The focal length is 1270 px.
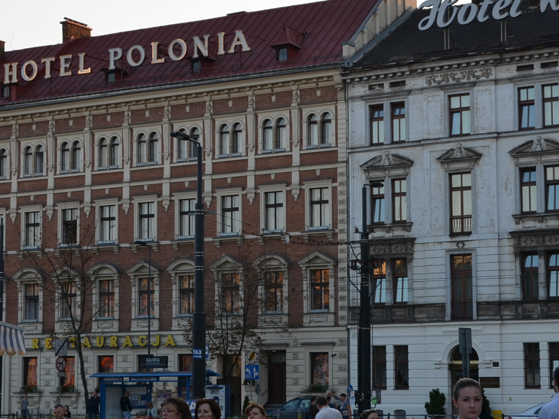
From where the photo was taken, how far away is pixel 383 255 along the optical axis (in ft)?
182

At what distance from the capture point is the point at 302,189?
57573mm

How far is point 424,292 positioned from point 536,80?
10.1 m

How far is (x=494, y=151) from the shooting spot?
175 ft

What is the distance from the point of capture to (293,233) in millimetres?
57365

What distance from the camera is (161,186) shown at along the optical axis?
60908 millimetres

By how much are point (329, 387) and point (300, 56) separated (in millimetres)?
15517

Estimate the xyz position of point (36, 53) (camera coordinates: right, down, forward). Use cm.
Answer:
(-1366, -878, 7145)

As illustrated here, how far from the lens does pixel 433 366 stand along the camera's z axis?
53505mm

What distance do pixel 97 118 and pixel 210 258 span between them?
9681 millimetres

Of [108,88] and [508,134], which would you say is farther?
[108,88]

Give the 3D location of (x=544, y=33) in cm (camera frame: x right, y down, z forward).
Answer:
(1130, -752, 5418)

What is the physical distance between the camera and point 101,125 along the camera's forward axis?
6295 cm

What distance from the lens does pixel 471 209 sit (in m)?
53.9

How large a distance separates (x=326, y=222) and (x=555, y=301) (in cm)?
1109

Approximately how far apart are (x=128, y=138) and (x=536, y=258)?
2119 cm

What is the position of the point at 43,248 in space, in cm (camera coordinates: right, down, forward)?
(-1149, 190, 6189)

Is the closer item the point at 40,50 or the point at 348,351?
the point at 348,351

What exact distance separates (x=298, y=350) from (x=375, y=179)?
8.37 metres

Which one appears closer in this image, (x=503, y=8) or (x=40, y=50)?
(x=503, y=8)

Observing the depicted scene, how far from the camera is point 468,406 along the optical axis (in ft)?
28.6
